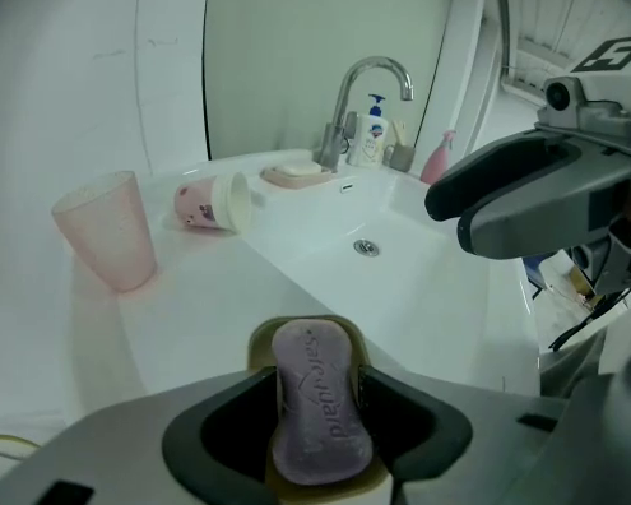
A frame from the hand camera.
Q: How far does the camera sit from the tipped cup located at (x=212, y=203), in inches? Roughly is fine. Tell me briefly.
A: The range from the camera to the tipped cup located at (x=212, y=203) is 8 inches.
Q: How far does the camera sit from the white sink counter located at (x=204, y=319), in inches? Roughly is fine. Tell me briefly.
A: The range from the camera to the white sink counter located at (x=204, y=319) is 6 inches.
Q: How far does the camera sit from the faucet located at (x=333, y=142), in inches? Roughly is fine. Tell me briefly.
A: The range from the camera to the faucet located at (x=333, y=142) is 16 inches.
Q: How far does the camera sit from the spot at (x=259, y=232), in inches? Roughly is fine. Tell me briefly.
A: The range from the camera to the spot at (x=259, y=232) is 12 inches.
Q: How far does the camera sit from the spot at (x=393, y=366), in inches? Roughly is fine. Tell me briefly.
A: The range from the camera to the spot at (x=393, y=366) is 5 inches.
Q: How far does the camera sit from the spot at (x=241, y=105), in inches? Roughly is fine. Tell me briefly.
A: The range from the camera to the spot at (x=241, y=105) is 15 inches.
